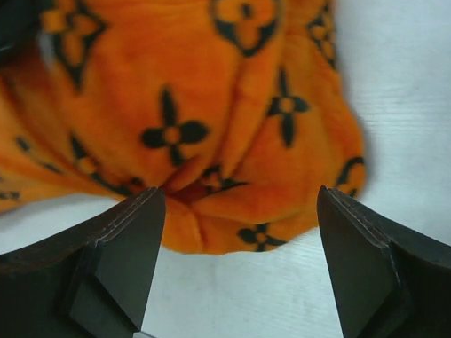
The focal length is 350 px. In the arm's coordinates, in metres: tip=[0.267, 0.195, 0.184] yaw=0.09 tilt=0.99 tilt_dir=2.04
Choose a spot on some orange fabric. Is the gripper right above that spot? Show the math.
Orange fabric: at (186, 77)
Going straight down, the gripper lands at: (325, 174)
Error right in the picture ≈ -0.069 m
Error up in the picture ≈ 0.066 m
Picture right, in the arm's axes = (cos(yaw), sin(yaw)) = (cos(0.09), sin(0.09)) = (0.996, 0.090)
Picture up, in the arm's axes = (-sin(yaw), cos(yaw)) = (-0.090, 0.996)
Move = error right × picture right + error up × picture up = -0.069 × (0.996, 0.090) + 0.066 × (-0.090, 0.996) = (-0.075, 0.060) m
New position = tip + move = (0.267, 0.195) + (-0.075, 0.060) = (0.192, 0.255) m
Length of the move = √((-0.075)² + 0.060²) = 0.096 m
Lined up (within 0.02 m)? 0.096 ≥ 0.02, so no
